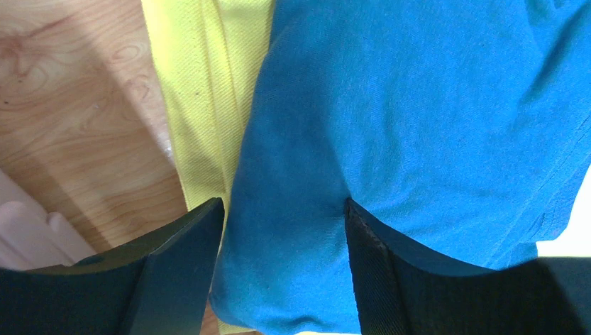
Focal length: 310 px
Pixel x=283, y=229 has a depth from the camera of 14.0 centimeters.
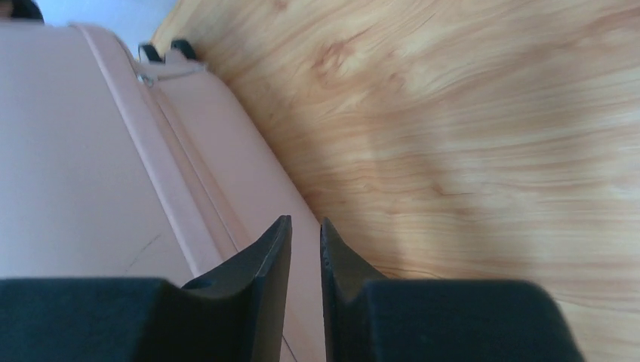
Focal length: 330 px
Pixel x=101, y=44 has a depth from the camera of 21.4 centimeters.
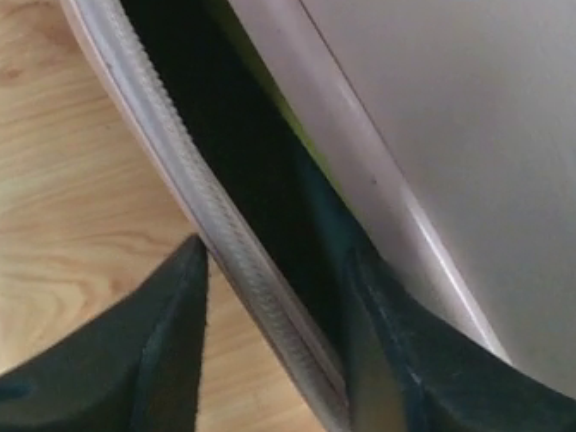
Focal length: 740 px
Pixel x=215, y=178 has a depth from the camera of 12.3 centimeters.
